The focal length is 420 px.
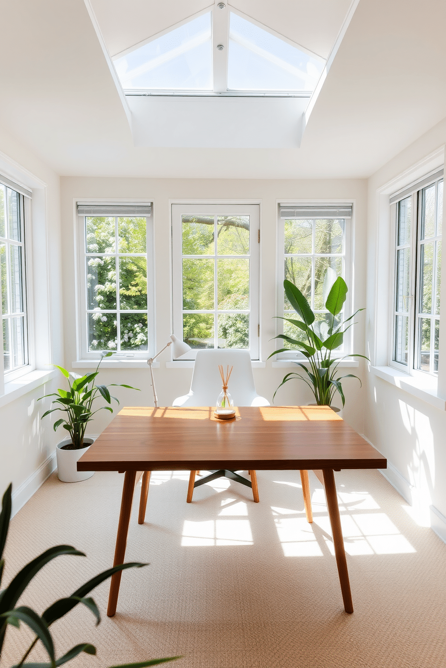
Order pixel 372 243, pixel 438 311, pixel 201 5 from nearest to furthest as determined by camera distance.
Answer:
pixel 201 5, pixel 438 311, pixel 372 243

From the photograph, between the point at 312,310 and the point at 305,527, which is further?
the point at 312,310

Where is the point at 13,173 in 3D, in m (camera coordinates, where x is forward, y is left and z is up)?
(2.87, 1.44, 1.10)

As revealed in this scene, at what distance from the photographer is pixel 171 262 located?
149 inches

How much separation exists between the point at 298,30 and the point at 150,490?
3.01m

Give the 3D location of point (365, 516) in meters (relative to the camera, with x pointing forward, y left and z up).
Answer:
(2.62, -0.90, -1.14)

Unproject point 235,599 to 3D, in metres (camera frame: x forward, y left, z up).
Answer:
(1.91, -0.06, -1.21)

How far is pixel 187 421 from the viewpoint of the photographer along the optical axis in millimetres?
2297

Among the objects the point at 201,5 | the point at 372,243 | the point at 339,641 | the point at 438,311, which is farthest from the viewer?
the point at 372,243

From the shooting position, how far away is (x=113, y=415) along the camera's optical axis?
3.82m

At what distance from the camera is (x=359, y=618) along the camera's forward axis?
1791mm

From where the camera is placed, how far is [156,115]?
286 centimetres

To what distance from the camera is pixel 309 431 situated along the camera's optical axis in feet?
6.85

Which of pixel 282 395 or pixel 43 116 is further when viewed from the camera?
pixel 282 395

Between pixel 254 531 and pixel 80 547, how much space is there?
38.6 inches

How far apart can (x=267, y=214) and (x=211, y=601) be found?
2956mm

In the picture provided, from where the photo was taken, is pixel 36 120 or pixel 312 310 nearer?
pixel 36 120

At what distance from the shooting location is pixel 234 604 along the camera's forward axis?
74.0 inches

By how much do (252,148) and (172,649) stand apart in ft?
9.54

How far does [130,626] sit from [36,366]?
7.22 feet

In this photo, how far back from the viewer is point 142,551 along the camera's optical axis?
2.26 metres

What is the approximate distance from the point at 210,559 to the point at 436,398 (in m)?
1.55

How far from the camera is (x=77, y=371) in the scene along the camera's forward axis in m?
3.79
